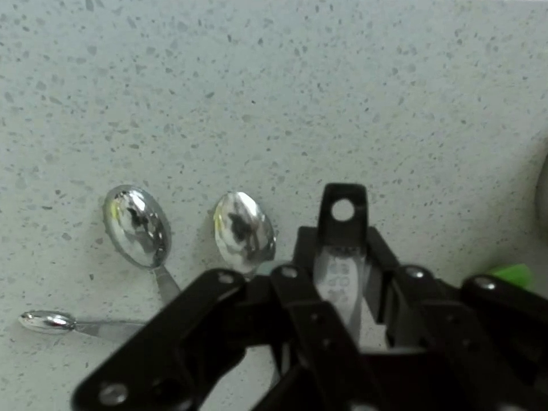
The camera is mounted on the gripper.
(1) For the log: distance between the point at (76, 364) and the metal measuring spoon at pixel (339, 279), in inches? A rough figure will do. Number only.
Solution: 7
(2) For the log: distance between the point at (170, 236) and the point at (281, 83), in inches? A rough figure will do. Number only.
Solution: 4
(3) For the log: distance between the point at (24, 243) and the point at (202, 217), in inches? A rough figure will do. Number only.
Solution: 3
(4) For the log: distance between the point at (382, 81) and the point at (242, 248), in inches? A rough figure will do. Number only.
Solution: 5
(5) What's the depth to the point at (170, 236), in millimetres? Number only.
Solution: 225
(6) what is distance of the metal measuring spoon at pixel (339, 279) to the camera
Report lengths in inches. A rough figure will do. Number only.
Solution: 6
